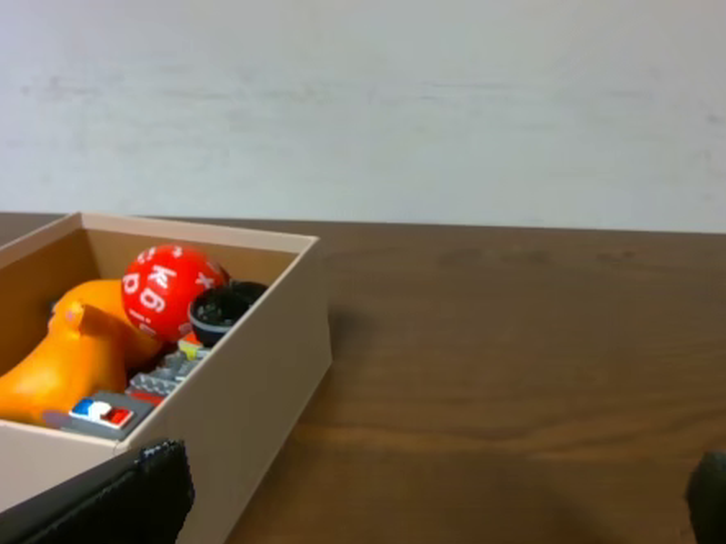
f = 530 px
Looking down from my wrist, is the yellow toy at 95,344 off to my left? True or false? true
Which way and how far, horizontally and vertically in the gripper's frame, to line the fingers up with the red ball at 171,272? left: 16.0 centimeters / down: 5.0 centimeters
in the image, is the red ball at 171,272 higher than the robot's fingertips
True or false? true
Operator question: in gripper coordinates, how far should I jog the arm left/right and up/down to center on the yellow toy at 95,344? left: 19.1 centimeters / down: 7.8 centimeters
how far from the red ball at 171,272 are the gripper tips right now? about 27.8 centimeters
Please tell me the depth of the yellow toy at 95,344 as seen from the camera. about 29.6 centimeters
